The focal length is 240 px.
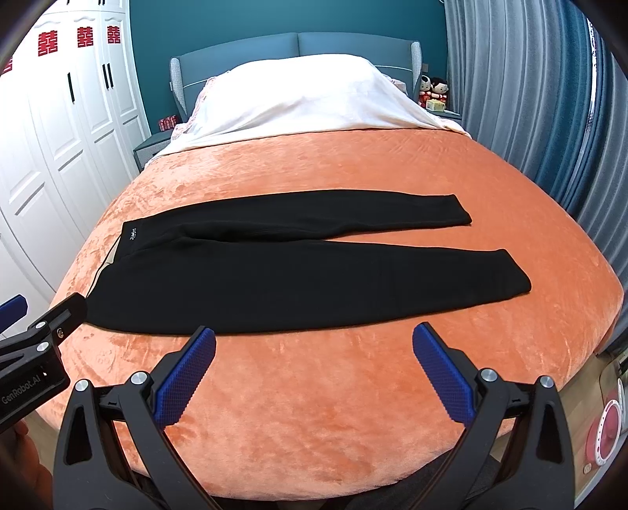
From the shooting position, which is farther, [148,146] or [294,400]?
[148,146]

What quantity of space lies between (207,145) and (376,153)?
0.753m

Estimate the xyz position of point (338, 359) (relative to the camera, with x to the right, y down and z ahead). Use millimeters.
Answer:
(33, 129, 279)

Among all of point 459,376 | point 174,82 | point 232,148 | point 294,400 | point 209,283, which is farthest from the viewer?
point 174,82

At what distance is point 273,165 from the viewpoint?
71.5cm

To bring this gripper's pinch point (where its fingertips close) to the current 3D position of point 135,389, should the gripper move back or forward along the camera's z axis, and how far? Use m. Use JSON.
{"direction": "back", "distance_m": 0.073}

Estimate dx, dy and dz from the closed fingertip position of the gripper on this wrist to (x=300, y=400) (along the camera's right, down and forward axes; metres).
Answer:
(-0.014, 0.131, 0.114)

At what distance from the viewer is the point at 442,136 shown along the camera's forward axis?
95.6 centimetres

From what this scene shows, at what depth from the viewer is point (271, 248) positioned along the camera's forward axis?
0.417 meters

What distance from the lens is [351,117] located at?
0.954m

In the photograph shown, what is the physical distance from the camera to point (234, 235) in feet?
1.434

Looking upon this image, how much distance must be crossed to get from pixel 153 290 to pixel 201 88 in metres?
1.628

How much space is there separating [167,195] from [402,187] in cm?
69.1

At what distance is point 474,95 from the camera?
1177 millimetres

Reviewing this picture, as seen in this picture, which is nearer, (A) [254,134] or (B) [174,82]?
(A) [254,134]

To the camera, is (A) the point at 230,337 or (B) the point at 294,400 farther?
(A) the point at 230,337

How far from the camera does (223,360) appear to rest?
0.283 m

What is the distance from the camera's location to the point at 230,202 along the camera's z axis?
1.825ft

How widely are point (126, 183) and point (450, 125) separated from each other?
2184 millimetres

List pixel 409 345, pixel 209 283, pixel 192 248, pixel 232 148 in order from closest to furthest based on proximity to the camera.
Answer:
pixel 409 345 < pixel 209 283 < pixel 192 248 < pixel 232 148

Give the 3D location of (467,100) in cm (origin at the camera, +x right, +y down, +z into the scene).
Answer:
(120.0, -120.0, 129.5)

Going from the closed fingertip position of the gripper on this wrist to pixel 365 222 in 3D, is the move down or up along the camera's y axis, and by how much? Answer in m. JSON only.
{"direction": "up", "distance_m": 0.101}

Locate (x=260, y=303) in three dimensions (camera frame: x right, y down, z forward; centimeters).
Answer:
(-7.5, 6.9, 33.9)

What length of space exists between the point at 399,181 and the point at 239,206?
0.420 meters

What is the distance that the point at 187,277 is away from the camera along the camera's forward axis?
376 mm

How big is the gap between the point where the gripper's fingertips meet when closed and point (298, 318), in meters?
0.199

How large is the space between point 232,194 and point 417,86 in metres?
1.745
